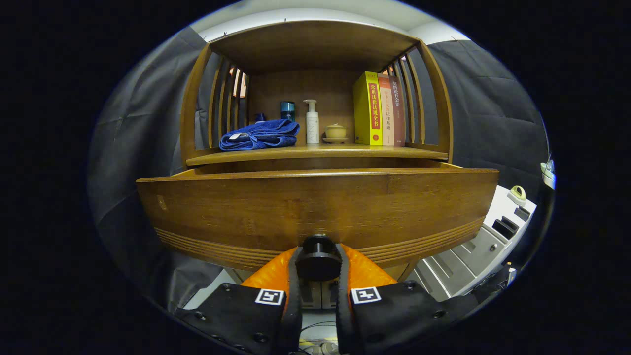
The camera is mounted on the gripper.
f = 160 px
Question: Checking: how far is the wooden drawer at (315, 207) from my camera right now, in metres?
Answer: Somewhere near 0.131 m.

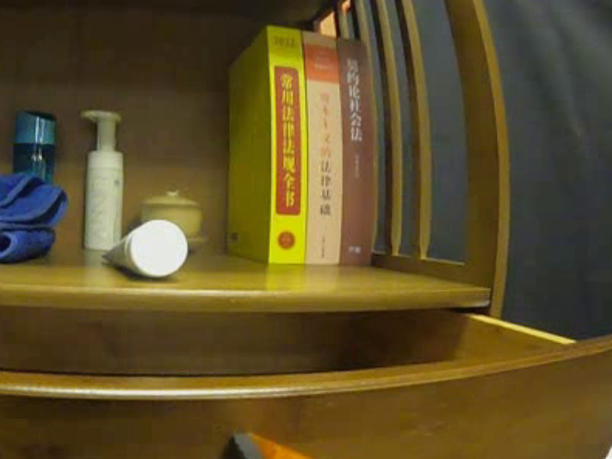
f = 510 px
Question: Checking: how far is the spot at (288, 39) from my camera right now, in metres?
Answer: Somewhere near 0.496 m.

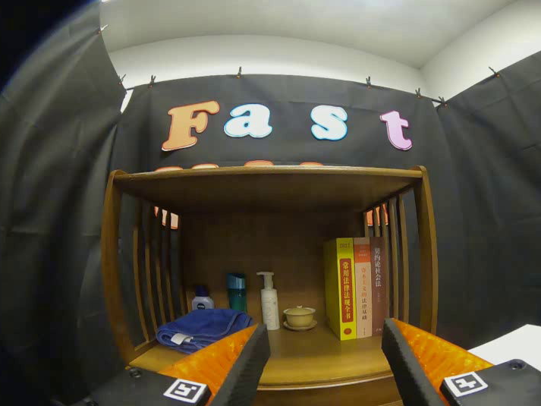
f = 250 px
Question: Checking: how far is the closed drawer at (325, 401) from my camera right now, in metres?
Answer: Somewhere near 0.303 m.

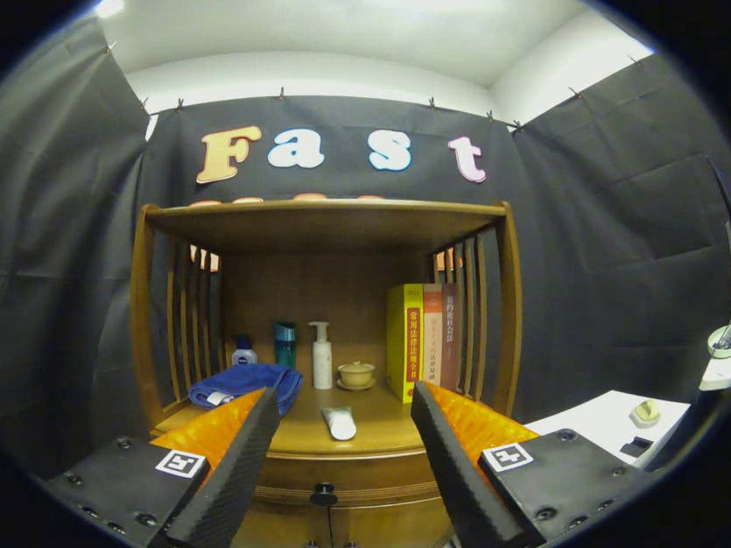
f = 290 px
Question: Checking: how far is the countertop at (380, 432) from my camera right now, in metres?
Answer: Somewhere near 0.454 m.

